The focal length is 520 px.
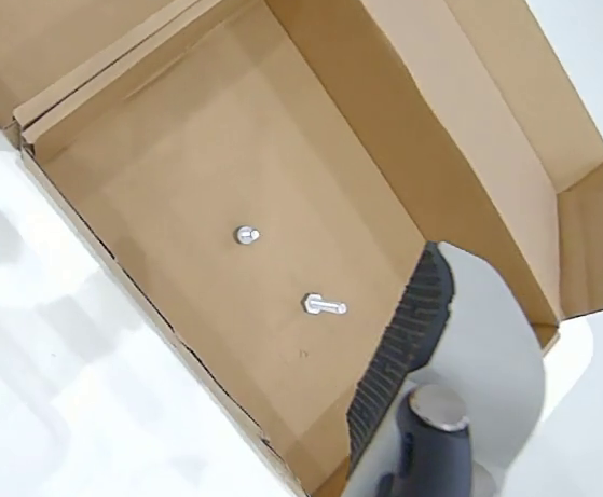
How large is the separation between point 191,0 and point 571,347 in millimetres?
437

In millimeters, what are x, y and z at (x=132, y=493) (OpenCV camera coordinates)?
(-112, 163, 322)

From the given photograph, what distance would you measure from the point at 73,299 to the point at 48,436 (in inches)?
3.47

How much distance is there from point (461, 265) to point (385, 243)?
309 millimetres

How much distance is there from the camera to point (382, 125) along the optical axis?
384mm

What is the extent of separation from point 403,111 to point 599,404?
5.119 ft

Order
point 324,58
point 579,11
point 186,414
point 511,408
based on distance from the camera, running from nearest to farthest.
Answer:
point 511,408 < point 186,414 < point 324,58 < point 579,11

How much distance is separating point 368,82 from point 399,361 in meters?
0.30

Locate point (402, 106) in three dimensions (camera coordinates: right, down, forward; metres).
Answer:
(0.062, -0.093, 0.366)

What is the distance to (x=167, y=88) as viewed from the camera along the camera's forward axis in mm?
337

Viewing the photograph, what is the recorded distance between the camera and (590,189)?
55.3cm

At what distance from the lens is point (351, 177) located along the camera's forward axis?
40.2 centimetres

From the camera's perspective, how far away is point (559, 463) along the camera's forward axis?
61.28 inches

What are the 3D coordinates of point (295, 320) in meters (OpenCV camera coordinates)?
(-0.009, 0.052, 0.377)

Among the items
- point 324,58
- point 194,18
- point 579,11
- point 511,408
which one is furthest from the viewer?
point 579,11

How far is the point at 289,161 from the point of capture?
0.38 m

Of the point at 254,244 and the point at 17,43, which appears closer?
the point at 17,43

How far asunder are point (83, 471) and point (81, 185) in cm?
18.4

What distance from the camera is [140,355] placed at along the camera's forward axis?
1.067ft

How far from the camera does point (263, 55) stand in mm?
370

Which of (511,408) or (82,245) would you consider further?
(82,245)

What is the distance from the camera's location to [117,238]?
31.6 cm
